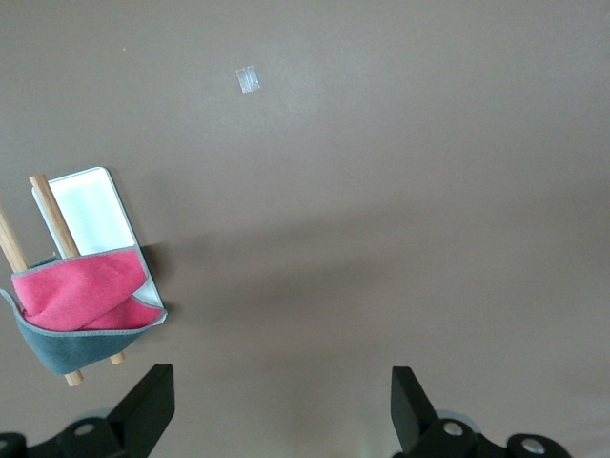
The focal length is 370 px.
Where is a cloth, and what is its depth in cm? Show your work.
Pixel: (81, 315)
Edges: (64, 259), (107, 356)
Span in the image = √((107 − 64)² + (356 − 259)²) = 106 px
Real span ≈ 12.6 cm
Distance = focal length × real span / span in the image = 370 × 12.6 / 106 = 44.0 cm
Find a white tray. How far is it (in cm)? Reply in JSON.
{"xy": [88, 197], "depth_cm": 51.3}
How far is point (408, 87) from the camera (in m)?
0.50
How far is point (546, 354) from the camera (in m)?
0.59
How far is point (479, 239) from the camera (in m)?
0.55
